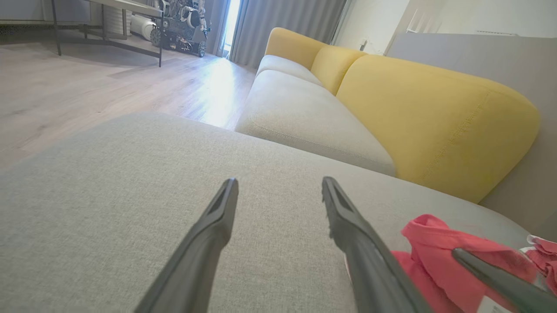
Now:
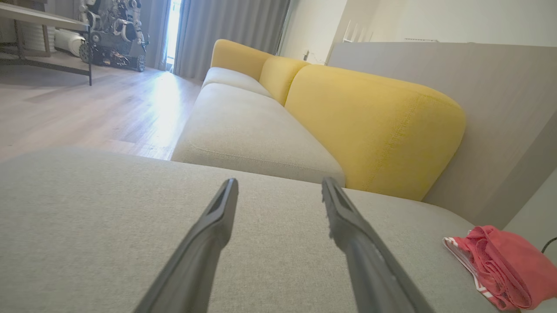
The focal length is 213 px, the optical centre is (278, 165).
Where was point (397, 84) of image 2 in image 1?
[466, 77]
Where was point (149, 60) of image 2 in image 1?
[209, 46]
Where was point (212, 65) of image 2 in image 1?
[266, 53]
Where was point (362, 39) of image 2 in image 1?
[428, 30]
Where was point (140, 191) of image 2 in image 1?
[222, 150]
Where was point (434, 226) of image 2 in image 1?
[489, 225]
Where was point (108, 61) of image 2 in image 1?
[174, 46]
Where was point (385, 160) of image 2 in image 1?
[442, 156]
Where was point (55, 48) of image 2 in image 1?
[131, 31]
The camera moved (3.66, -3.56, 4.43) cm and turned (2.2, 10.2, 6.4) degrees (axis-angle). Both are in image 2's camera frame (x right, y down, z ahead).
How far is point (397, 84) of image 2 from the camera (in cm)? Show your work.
Match in image 1: (466, 77)
Lens distortion: too large to triangulate
Depth by eye: about 72.3 cm
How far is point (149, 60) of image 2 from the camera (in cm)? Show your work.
Match in image 1: (209, 46)
Lens distortion: small
With the camera's turn undone = (209, 46) rotated by (-2.2, -10.2, -6.4) degrees = (152, 58)
Shift in x = 152 - 149 = 3 px, too small to triangulate
Depth by eye: about 302.0 cm
